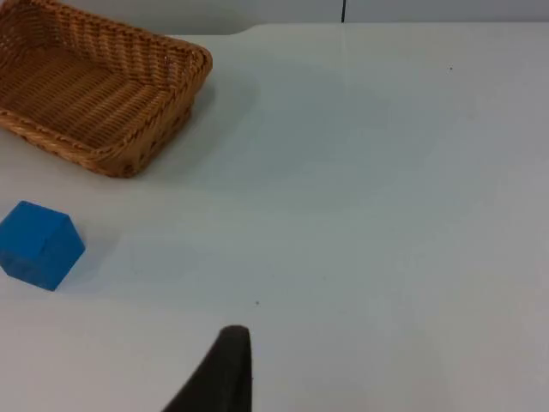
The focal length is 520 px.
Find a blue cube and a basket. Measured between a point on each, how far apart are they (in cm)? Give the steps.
Blue cube: pixel (39, 243), depth ≈ 42.0 cm
Basket: pixel (162, 128), depth ≈ 52.6 cm
Difference across the image ≈ 13.4 cm
Depth difference = 52.6 - 42.0 = 10.6 cm
Straight-line distance = √(difference across the image² + depth difference²) = √(13.4² + 10.6²) = 17.1 cm
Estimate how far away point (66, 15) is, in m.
0.629
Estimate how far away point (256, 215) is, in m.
0.503
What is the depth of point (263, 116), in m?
0.599
